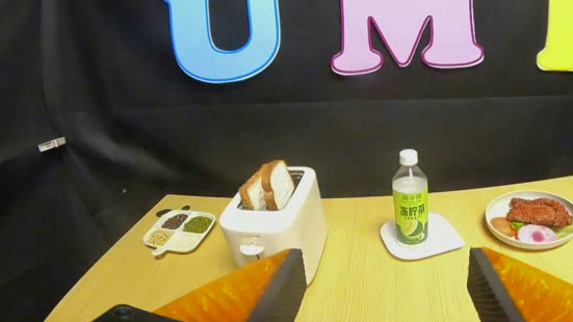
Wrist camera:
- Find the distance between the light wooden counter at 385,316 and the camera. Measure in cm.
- Approx. 45.4 centimeters.
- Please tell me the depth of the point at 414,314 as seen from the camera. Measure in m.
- Approx. 0.442 meters.
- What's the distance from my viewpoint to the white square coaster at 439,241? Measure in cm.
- Approx. 57.5 centimeters.
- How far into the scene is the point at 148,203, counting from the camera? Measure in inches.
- Approx. 43.2 inches.
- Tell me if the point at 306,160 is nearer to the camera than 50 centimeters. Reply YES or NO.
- NO.
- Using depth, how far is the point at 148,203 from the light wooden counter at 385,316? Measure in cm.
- Approx. 89.3 centimeters.
